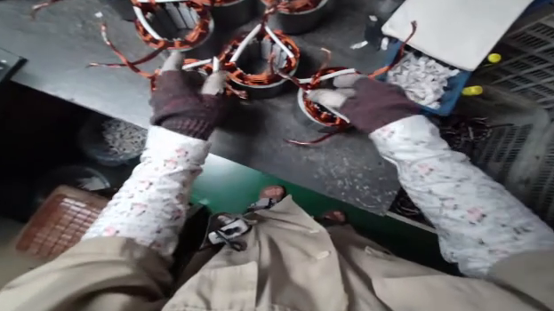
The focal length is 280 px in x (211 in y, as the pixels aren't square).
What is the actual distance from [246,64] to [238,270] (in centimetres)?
44.5

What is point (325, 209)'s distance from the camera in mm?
1245

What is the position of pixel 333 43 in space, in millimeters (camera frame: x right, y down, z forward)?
(113, -298, 544)

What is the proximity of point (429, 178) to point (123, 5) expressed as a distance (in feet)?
2.123

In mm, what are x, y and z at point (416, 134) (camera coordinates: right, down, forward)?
(153, -32, 313)

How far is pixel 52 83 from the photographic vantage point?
19.60 inches

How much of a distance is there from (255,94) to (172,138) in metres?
0.262

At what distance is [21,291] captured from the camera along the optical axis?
20.5cm

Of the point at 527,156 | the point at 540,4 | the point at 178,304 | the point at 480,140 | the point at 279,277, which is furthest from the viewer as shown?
the point at 480,140

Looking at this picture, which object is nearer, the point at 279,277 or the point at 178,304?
the point at 178,304

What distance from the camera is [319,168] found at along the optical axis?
53.3 centimetres

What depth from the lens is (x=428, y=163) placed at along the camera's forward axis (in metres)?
0.309

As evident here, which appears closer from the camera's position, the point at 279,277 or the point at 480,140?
the point at 279,277

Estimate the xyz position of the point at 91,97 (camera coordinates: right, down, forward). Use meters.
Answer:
(-0.353, -0.148, 0.504)

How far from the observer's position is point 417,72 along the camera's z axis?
0.517m

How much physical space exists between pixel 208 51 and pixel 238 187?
0.990 metres

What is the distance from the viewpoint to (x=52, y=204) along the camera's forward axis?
0.767 m

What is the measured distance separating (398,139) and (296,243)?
7.94 inches

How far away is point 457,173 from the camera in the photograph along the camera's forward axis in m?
0.300

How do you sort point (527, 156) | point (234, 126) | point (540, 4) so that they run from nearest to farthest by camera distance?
point (234, 126) < point (540, 4) < point (527, 156)

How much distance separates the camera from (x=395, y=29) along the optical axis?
1.524ft

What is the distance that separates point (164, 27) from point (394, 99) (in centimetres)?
45.7

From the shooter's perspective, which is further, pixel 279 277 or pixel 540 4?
pixel 540 4
